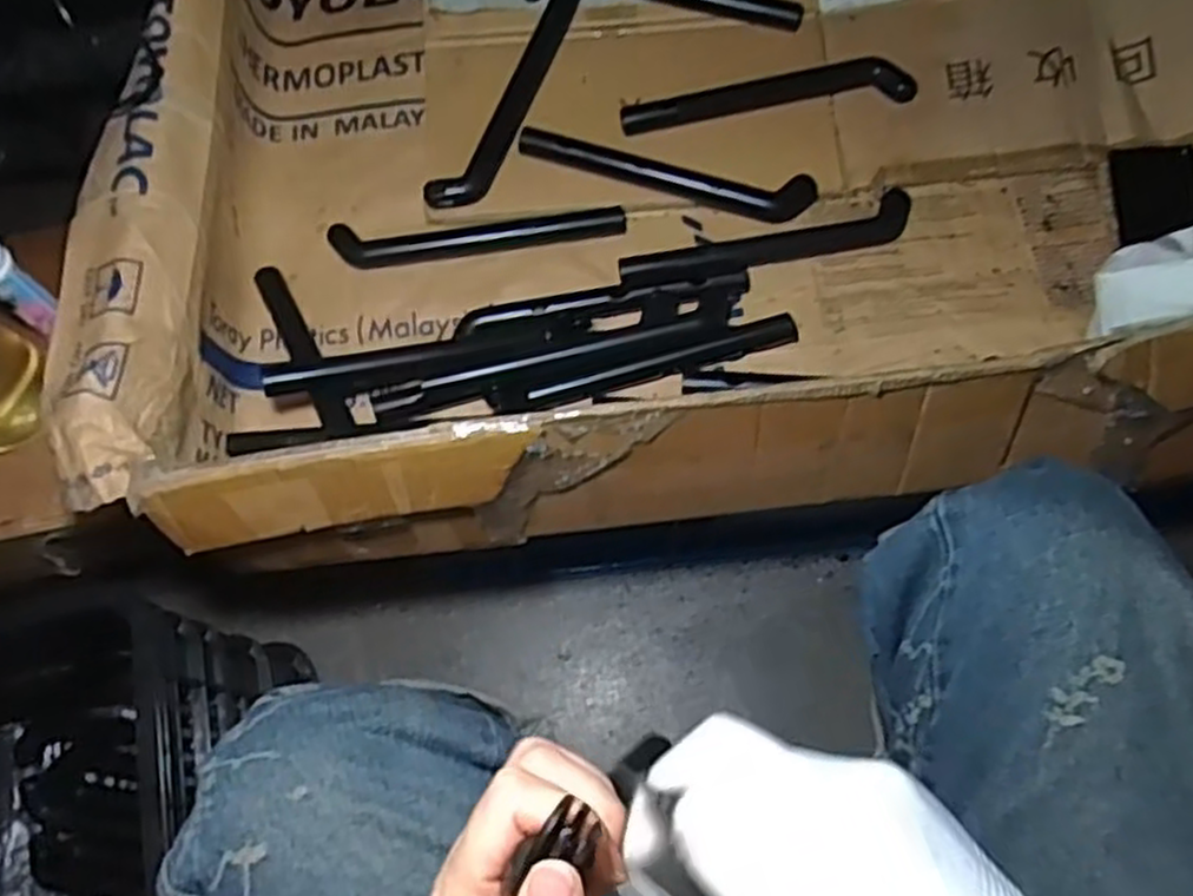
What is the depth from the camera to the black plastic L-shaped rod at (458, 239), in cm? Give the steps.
Opposite edges: (331, 247), (627, 228)
Actual size across the line of sight: about 24.9 cm
Size in pixels = sqrt((627 - 331)^2 + (247 - 228)^2) = 297 px
Focal length: about 910 px
Depth = focal length * actual size / size in pixels = 910 * 24.9 / 297 = 76.3 cm
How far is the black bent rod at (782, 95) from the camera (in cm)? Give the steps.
Opposite edges: (620, 112), (913, 78)
Actual size across the line of sight: about 25.3 cm
Size in pixels = sqrt((913 - 620)^2 + (112 - 78)^2) = 295 px
Depth = focal length * actual size / size in pixels = 910 * 25.3 / 295 = 78.0 cm
